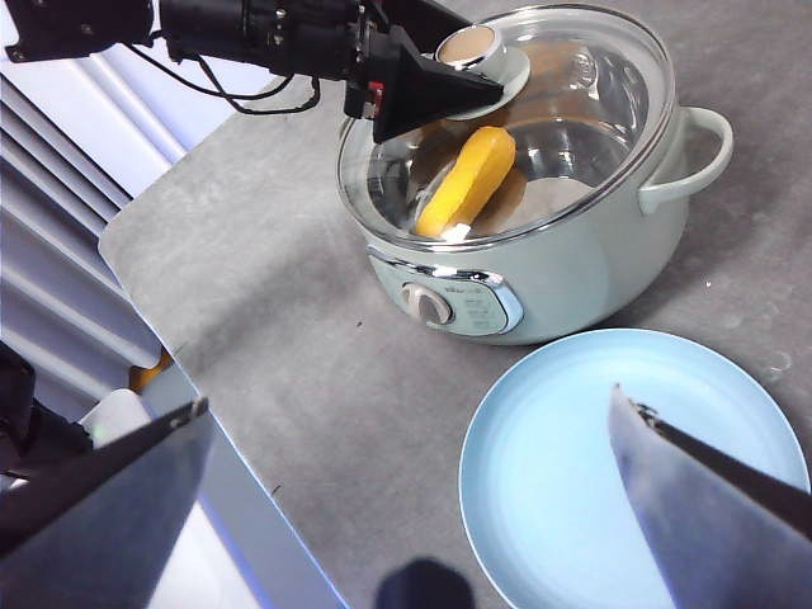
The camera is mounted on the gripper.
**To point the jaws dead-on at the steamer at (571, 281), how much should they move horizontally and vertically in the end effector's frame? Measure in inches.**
4.0 to the right, then 1.9 down

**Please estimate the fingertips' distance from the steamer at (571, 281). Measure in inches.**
10.1

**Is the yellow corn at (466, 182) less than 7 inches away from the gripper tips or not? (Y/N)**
N

